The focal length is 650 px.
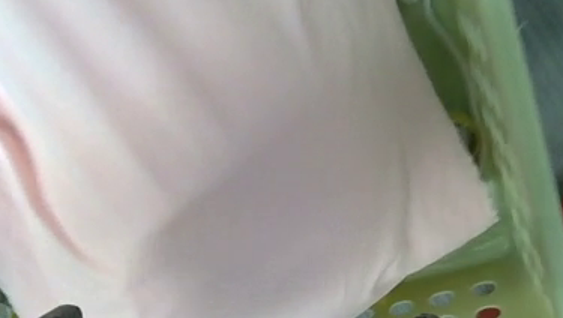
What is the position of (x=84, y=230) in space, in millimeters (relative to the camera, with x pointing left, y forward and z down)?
(55, 180, 20)

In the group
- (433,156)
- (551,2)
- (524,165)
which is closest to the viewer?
(524,165)

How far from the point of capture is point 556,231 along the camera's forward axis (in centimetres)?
15.2

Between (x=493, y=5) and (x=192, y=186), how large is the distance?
0.09 m

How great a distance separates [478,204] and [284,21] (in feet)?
0.27

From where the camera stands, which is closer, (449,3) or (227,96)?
(227,96)

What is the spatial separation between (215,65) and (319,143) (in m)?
0.04

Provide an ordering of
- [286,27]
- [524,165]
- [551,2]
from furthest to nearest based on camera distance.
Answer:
[551,2] > [286,27] > [524,165]

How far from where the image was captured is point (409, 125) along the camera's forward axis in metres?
0.19

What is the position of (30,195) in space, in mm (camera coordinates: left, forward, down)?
(71, 182, 10)

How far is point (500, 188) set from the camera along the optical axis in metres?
0.22

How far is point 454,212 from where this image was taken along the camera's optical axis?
7.86 inches

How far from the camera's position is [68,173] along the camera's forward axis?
0.18 m

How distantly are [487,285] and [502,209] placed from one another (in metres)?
0.03

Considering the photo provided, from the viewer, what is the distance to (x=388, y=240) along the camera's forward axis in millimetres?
193

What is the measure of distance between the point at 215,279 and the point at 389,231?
0.174 feet

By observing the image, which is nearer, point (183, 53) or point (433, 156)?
point (183, 53)

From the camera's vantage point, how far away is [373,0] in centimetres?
18.3

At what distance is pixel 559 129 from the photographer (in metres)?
0.23

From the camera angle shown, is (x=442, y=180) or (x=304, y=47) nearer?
(x=304, y=47)

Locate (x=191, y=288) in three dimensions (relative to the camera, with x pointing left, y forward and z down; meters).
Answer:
(0.026, 0.184, 0.038)

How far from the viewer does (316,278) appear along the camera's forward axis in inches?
7.41
